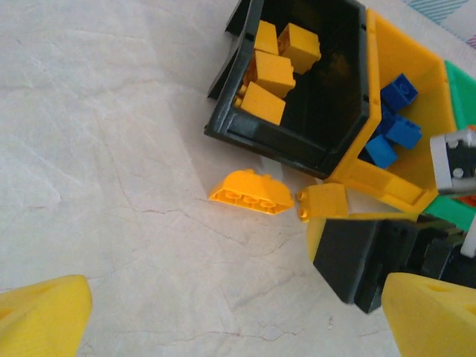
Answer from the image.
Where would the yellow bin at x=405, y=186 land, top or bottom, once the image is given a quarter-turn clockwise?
bottom

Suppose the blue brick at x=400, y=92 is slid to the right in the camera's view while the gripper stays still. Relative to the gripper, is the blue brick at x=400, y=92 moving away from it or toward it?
away from it

